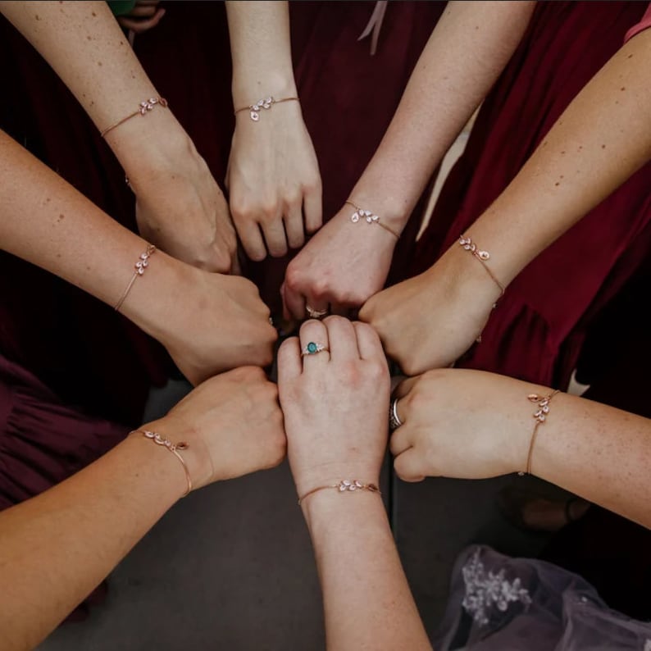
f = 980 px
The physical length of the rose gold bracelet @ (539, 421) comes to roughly fifty-nine millimetres.
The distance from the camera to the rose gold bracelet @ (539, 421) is six hundred thirty-six millimetres.
